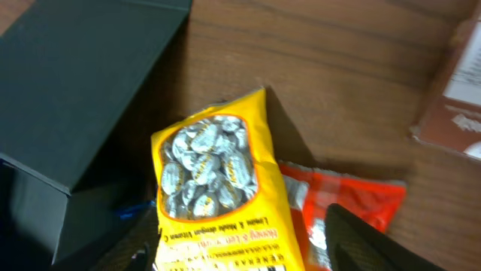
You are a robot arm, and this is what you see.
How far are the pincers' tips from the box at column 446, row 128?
5 inches
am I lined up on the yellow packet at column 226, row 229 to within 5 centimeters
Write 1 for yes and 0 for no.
0
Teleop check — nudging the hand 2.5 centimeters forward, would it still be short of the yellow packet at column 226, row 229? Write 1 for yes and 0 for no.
1
